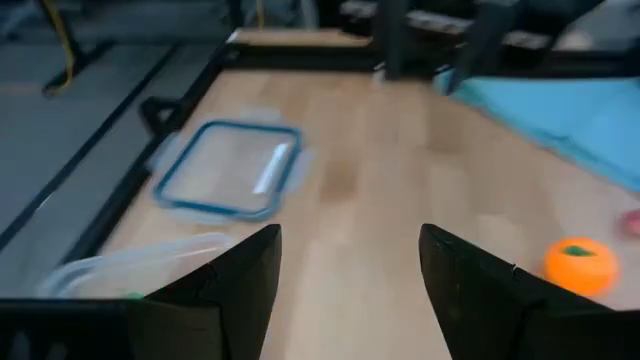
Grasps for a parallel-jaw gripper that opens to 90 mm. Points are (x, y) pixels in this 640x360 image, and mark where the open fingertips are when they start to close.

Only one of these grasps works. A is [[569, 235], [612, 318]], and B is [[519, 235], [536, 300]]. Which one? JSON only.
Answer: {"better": "A", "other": "misses"}

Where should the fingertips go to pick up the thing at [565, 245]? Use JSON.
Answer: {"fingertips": [[538, 245], [612, 305]]}

